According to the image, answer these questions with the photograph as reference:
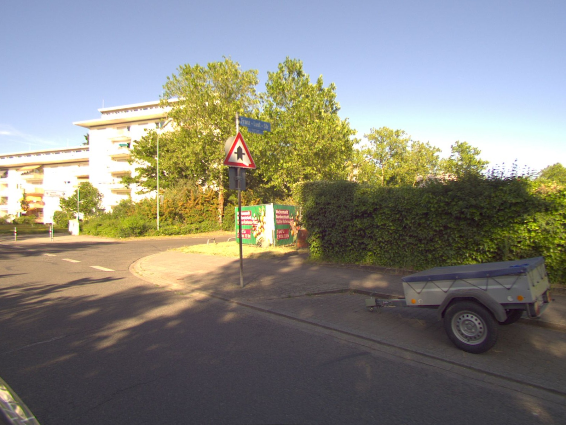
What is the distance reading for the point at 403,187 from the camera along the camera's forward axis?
849 centimetres

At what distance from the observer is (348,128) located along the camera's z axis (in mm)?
22181

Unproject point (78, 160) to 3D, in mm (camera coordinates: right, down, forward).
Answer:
(-38321, -9414, 65591)

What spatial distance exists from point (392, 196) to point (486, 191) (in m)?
2.03

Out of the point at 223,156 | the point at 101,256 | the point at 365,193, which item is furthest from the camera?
the point at 223,156

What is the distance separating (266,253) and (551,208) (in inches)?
254

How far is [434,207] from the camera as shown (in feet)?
26.2

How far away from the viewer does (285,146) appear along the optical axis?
42.9 metres

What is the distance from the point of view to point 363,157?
48.4 metres

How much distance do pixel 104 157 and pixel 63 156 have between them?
11615 millimetres

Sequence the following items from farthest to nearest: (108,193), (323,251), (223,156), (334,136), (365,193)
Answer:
(108,193), (223,156), (334,136), (323,251), (365,193)

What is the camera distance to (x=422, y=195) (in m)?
8.18

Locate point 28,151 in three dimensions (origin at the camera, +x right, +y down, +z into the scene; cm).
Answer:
(-5329, -1231, 7327)

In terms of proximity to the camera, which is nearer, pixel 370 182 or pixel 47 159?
pixel 370 182

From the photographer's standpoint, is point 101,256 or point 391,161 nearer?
point 101,256

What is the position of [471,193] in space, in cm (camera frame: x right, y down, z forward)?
(390, -37, 733)

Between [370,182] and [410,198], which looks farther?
[370,182]

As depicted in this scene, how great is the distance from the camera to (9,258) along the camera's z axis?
34.8 ft

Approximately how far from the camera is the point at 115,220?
2631 centimetres

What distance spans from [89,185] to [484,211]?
6393 cm

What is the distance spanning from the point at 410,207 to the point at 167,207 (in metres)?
25.1

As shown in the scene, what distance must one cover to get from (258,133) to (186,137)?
12.9 meters

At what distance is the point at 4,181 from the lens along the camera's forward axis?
2896 inches
